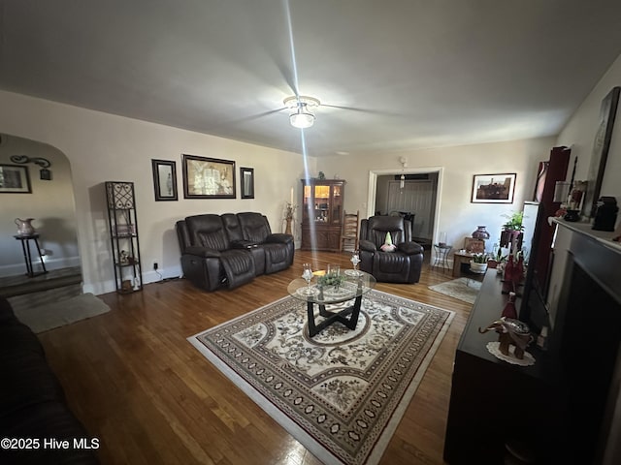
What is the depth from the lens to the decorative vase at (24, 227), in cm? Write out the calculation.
Edge pixels: (16, 228), (35, 228)
Real size across the view ≈ 28.9 cm
Size in the image = 35 − 16 = 19 px
Focal length ≈ 240 px
Depth = focal length × real size / size in the image = 240 × 28.9 / 19 = 365.1 cm
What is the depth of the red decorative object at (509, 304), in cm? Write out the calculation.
Edge pixels: (510, 291), (510, 318)
Real size across the view ≈ 17.2 cm
Size in the image = 318 − 291 = 27 px
Depth = focal length × real size / size in the image = 240 × 17.2 / 27 = 152.9 cm
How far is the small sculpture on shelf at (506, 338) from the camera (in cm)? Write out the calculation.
Edge pixels: (478, 327), (526, 348)
Real size across the view ≈ 25.8 cm
Size in the image = √((526 − 478)² + (348 − 327)²) = 52 px
Depth = focal length × real size / size in the image = 240 × 25.8 / 52 = 119.1 cm
